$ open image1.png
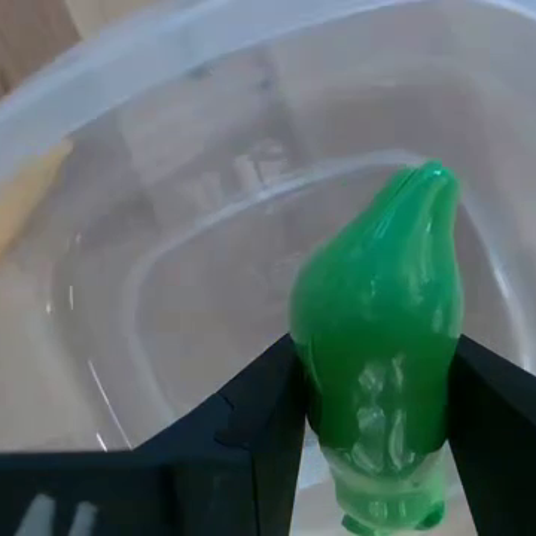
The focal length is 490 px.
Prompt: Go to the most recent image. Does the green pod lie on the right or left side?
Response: Right.

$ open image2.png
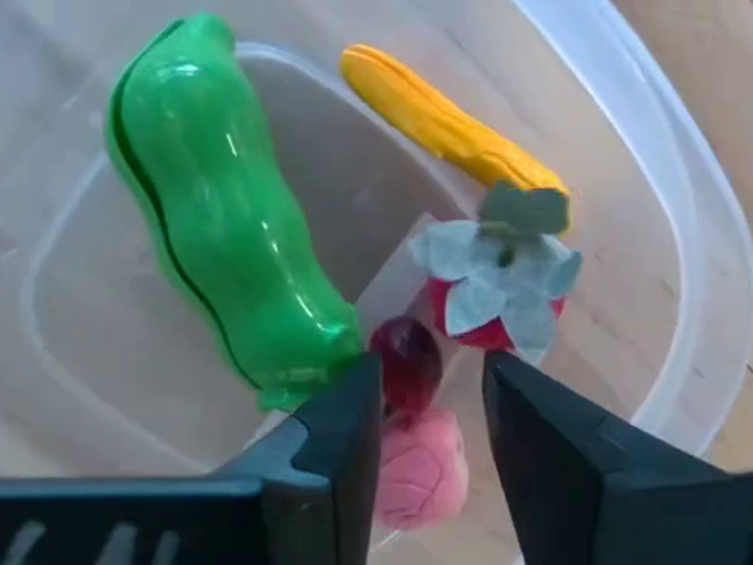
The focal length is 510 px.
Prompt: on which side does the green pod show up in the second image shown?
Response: Left.

